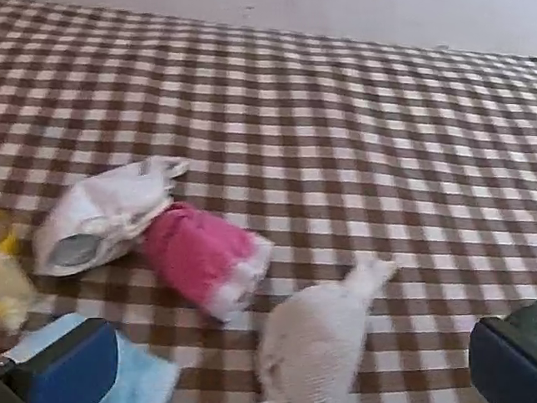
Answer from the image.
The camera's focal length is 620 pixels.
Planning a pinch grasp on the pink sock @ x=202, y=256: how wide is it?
Around 7.6 cm, I'd say.
